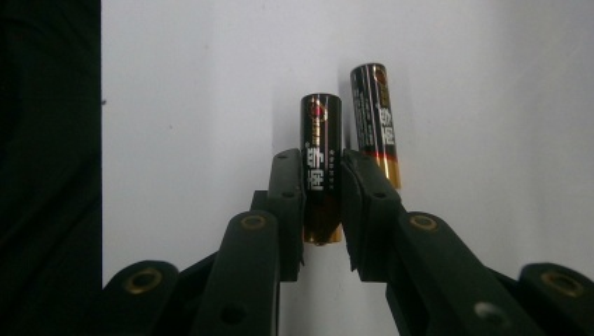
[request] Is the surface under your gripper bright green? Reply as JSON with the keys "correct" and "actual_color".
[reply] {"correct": false, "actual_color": "white or light grey"}
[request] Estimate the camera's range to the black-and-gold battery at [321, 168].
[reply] 9.7 cm
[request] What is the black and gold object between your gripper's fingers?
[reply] It is a battery.
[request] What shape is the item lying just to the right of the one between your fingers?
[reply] It is a cylinder.
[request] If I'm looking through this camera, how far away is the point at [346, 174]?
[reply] 9.1 cm
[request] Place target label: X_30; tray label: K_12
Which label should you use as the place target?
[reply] X_30
